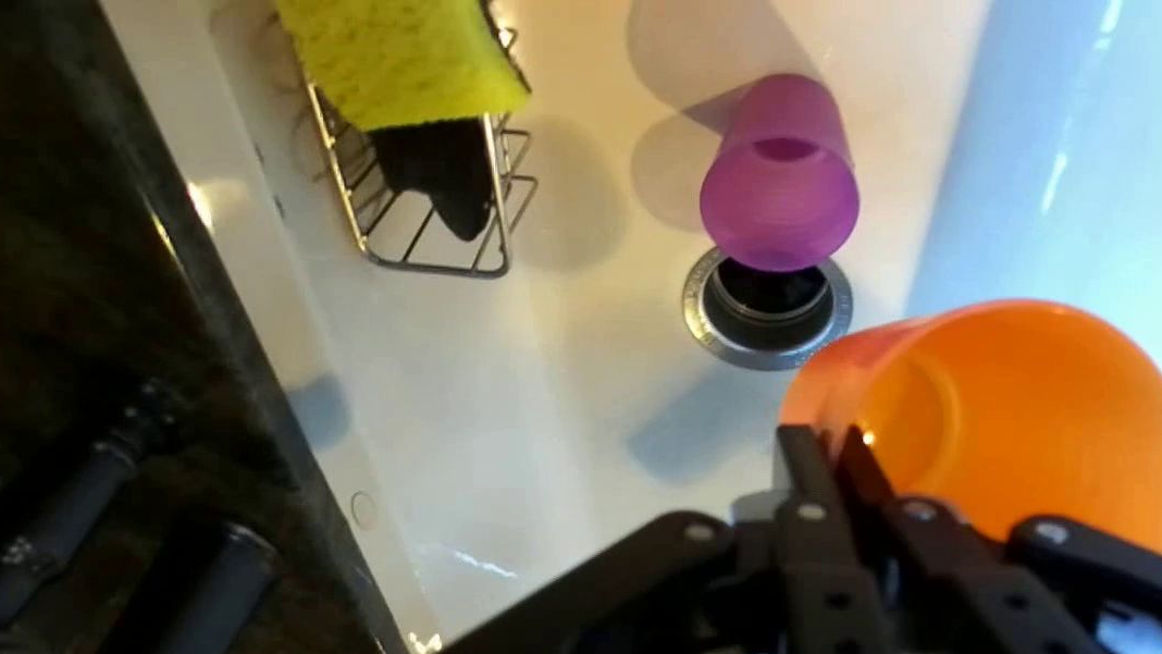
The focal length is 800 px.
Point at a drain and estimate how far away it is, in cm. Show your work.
Pixel: (764, 317)
Edge pixels: (683, 303), (849, 320)
Size in the image = √((849 - 683)² + (320 - 303)²) = 167 px
Real size ≈ 11.3 cm
Distance from the camera = focal length · real size / size in the image = 800 · 11.3 / 167 = 54.1 cm
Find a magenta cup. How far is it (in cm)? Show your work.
Pixel: (778, 197)
Edge pixels: (750, 265), (830, 92)
Size in the image = √((830 - 750)² + (265 - 92)²) = 191 px
Real size ≈ 10.0 cm
Distance from the camera = focal length · real size / size in the image = 800 · 10.0 / 191 = 41.9 cm
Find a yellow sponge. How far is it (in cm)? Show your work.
Pixel: (406, 61)
Edge pixels: (304, 65), (515, 65)
Size in the image = 515 - 304 = 211 px
Real size ≈ 7.6 cm
Distance from the camera = focal length · real size / size in the image = 800 · 7.6 / 211 = 28.8 cm
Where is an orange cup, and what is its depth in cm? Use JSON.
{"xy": [1053, 420], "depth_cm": 18.9}
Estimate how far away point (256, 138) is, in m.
0.318
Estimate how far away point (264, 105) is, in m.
0.317
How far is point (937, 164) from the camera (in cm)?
45.3
